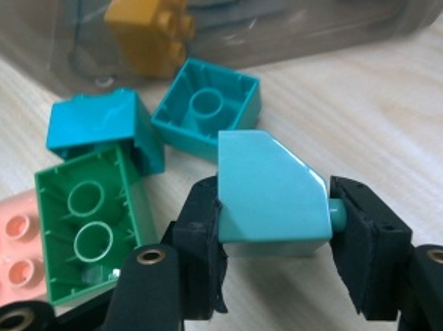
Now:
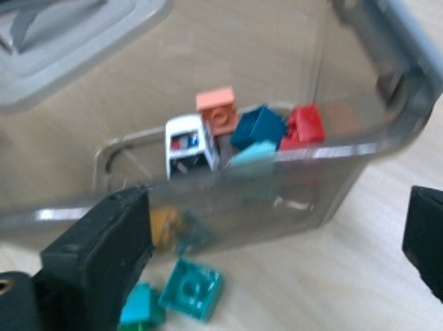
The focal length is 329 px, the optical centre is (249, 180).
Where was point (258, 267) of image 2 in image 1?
[314, 93]
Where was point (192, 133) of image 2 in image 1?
out of view
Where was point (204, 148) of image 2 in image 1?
out of view
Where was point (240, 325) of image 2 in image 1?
hidden
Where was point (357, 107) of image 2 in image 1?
out of view
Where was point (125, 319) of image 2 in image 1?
[92, 138]
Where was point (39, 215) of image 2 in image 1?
out of view
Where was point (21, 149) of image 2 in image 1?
out of view
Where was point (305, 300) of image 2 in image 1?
[394, 137]
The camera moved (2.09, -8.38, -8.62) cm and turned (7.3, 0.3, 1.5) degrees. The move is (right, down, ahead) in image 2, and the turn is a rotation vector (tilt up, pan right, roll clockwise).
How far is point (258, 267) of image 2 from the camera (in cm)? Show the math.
Match in image 1: (314, 93)
Lens distortion: small
With the camera's turn undone = (314, 93) rotated by (-7.3, -0.3, -1.5) degrees = (309, 135)
Disparity in y = 135 − 267 = -132 px
Pixels from centre = 135 − 180 = -45 px
Depth = (focal length × move down − pixels from centre × move ahead) / disparity = (329 × (-8.38) − (-45) × (-8.62)) / (-132) = (-2757.02 − 387.9) / (-132) = -3144.92 / (-132) = 23.8 cm
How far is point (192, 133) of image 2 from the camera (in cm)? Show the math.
Match in image 1: out of view, so can't triangulate
Depth by eye ≈ 24.7 cm
